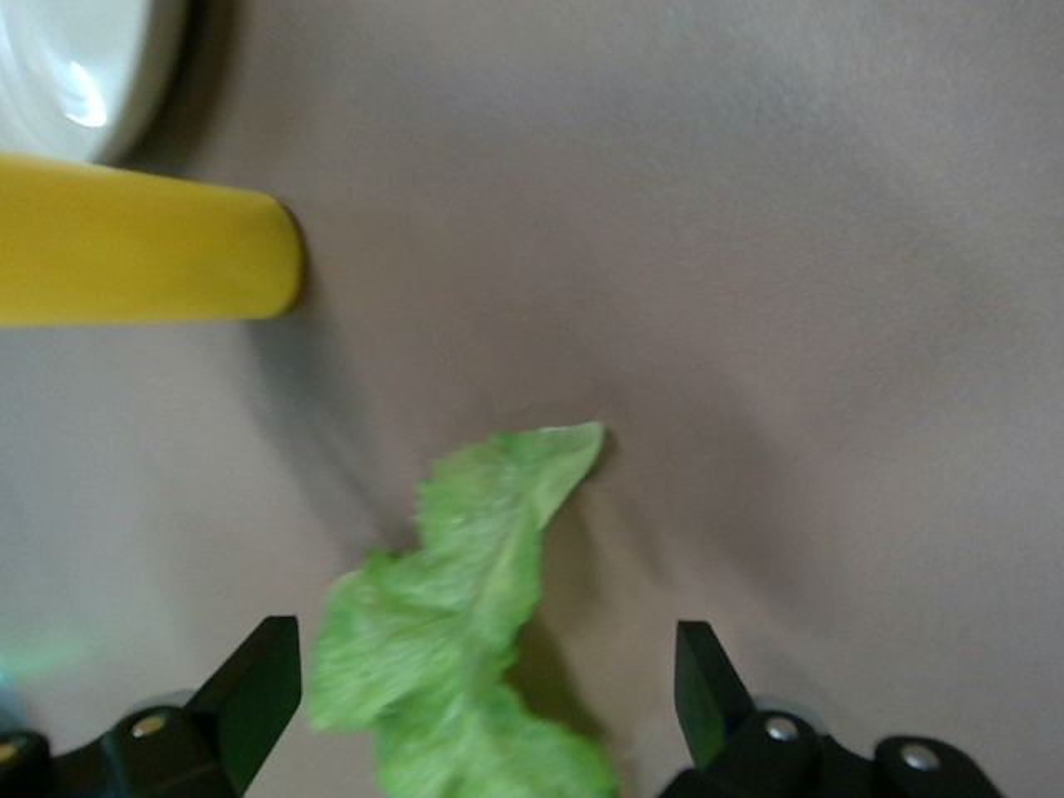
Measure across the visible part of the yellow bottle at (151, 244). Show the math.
Real size ≈ 4.5 cm
Opposite edges: (151, 177), (151, 320)
Size in the image = 320 - 177 = 143 px
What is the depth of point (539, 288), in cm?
19.3
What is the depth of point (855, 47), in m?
0.14
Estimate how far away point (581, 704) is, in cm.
20.9
